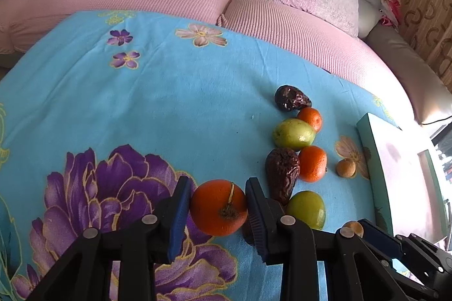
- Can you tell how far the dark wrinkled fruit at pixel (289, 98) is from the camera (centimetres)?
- 23 centimetres
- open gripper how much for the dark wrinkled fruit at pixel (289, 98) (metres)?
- 0.03 metres
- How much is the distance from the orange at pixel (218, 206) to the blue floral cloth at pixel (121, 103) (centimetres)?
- 16 centimetres
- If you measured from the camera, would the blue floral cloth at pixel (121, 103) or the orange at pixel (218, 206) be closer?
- The orange
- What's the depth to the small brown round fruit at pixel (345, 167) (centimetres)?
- 20 centimetres
